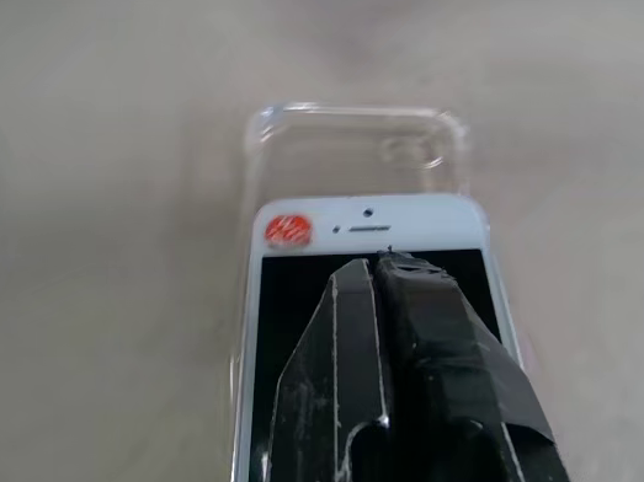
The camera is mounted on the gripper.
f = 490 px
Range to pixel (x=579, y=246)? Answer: I'd say 12.6 cm.
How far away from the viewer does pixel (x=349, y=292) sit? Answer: Roughly 7.9 cm from the viewpoint.
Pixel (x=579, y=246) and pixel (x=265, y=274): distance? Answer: The distance is about 8.2 cm.
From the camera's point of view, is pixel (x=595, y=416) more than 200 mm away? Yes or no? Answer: no
